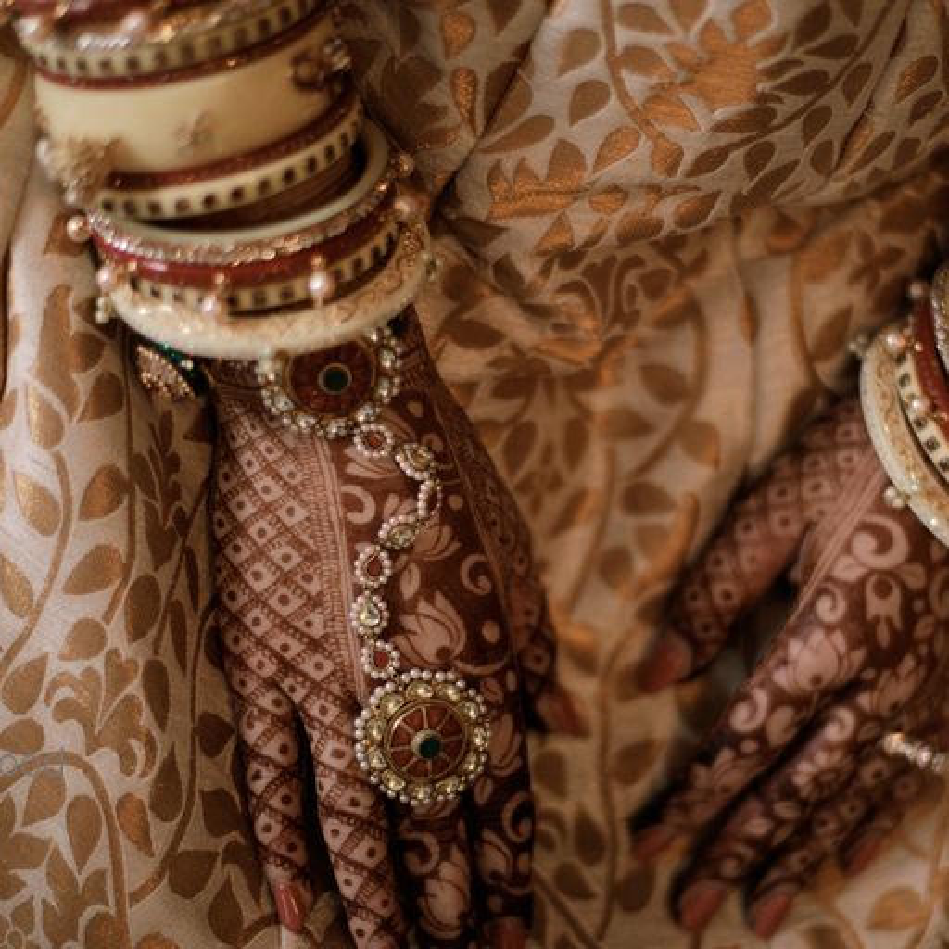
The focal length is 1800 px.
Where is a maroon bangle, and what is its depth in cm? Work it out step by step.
Location: (254, 267)
Endpoints: (110, 260), (392, 215)
Span in pixels = √((392 - 110)² + (260 - 215)²) = 286 px
True span ≈ 6.7 cm
Depth = focal length × true span / span in pixels = 1800 × 6.7 / 286 = 42.2 cm
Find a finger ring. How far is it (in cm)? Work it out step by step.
Location: (423, 736)
Endpoints: (371, 777), (479, 694)
Span in pixels = √((479 - 371)² + (777 - 694)²) = 136 px
True span ≈ 3.5 cm
Depth = focal length × true span / span in pixels = 1800 × 3.5 / 136 = 46.3 cm
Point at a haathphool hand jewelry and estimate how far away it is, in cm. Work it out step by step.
Location: (403, 703)
Endpoints: (332, 347), (436, 799)
Span in pixels = √((436 - 332)² + (799 - 347)²) = 464 px
True span ≈ 12.0 cm
Depth = focal length × true span / span in pixels = 1800 × 12.0 / 464 = 46.6 cm
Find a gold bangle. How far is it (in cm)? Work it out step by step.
Location: (290, 321)
Endpoints: (134, 328), (427, 277)
Span in pixels = √((427 - 134)² + (328 - 277)²) = 297 px
True span ≈ 7.1 cm
Depth = focal length × true span / span in pixels = 1800 × 7.1 / 297 = 43.0 cm
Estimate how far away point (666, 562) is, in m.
0.555
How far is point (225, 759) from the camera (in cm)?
47.4
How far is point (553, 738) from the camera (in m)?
0.543
